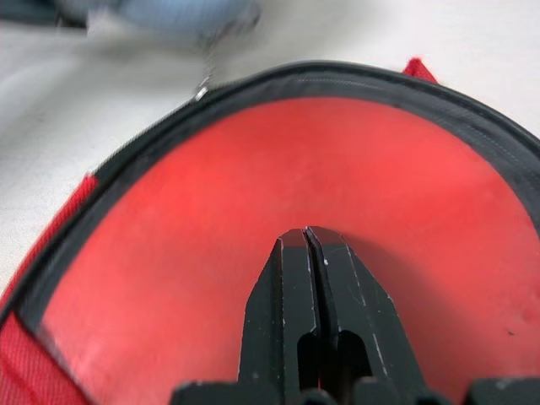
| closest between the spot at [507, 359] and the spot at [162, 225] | spot at [507, 359] |
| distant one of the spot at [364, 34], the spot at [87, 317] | spot at [364, 34] |
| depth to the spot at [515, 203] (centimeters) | 10.8 |
